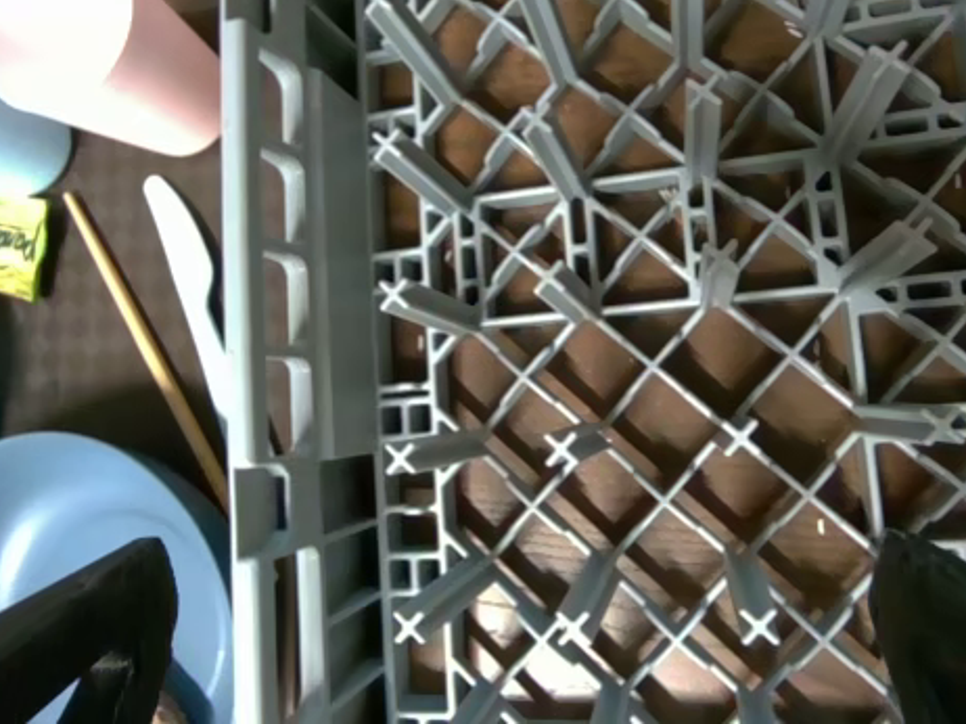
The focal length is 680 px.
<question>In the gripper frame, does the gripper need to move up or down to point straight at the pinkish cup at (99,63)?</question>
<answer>Up.</answer>
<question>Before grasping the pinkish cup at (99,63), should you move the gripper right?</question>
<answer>No.</answer>
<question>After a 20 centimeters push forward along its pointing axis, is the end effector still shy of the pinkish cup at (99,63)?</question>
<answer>Yes.</answer>
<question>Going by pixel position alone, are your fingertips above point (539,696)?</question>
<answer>Yes.</answer>
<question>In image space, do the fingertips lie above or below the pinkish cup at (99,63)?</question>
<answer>Below.</answer>
